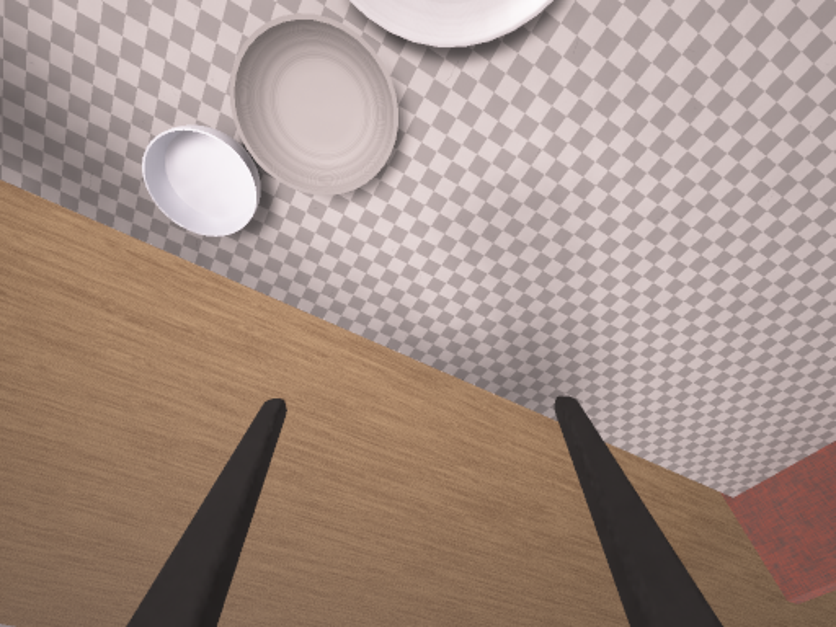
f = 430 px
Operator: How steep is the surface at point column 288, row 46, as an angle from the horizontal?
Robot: Roughly 38 degrees.
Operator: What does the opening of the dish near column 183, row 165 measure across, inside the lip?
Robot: Roughly 7.6 centimeters.
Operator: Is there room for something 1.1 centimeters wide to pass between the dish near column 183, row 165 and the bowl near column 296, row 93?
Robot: No.
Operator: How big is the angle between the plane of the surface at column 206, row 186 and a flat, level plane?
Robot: Roughly 0 degrees.
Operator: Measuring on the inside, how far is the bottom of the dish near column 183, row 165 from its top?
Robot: Roughly 2.2 centimeters.
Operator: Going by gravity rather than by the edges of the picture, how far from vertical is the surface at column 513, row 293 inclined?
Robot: Roughly 90 degrees.
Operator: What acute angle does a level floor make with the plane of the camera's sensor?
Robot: Roughly 36 degrees.
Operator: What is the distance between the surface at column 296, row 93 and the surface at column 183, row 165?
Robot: Roughly 10.4 centimeters.
